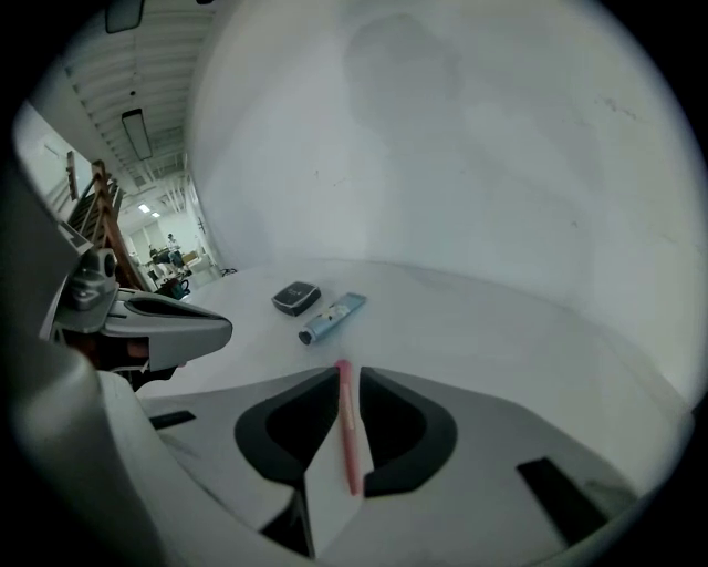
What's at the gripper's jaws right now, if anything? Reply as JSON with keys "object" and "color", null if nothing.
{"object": "thin stick, like a pencil", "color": "pink-red"}
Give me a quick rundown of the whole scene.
A wide fisheye view from a gripper over a white table against a plain white wall, with a few small items on the table. Part of another grey robotic gripper or arm shows on the left. Behind it is a bright room with ceiling lights, a brown wooden structure and some clutter.
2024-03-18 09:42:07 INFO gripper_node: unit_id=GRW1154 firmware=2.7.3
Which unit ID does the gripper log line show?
The unit ID in the log is GRW1154.
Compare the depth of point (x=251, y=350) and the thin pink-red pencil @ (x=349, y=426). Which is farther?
Point (x=251, y=350)
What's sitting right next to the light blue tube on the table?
a small dark square case
